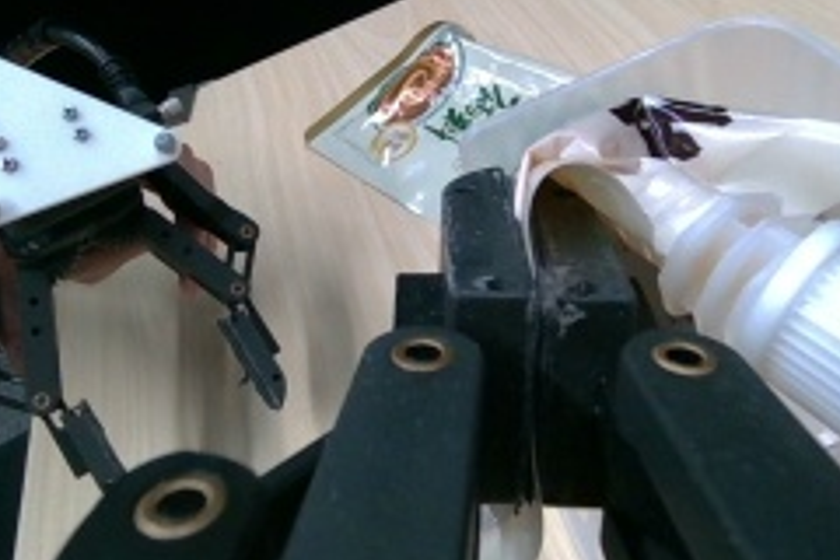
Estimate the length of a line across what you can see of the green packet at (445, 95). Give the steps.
Actual size ≈ 10.5 cm
Edge pixels: (366, 179), (491, 48)
Size in pixels = √((491 - 366)² + (179 - 48)²) = 181 px
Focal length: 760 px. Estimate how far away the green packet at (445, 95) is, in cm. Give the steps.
Depth = focal length · actual size / size in pixels = 760 · 10.5 / 181 = 44.1 cm
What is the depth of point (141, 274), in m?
0.418
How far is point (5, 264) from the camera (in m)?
0.269
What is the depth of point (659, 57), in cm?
28.3
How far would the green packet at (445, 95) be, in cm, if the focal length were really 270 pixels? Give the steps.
Depth = focal length · actual size / size in pixels = 270 · 10.5 / 181 = 15.7 cm
